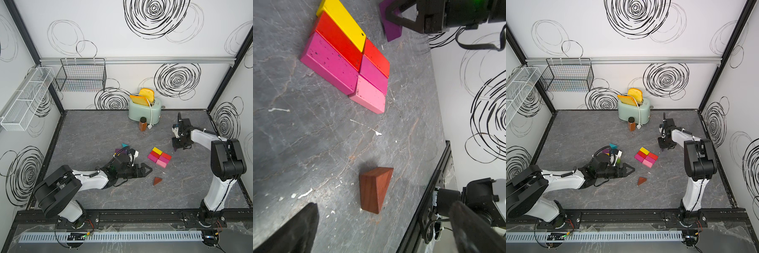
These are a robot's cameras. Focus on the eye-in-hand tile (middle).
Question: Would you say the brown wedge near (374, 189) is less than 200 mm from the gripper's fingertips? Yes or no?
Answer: yes

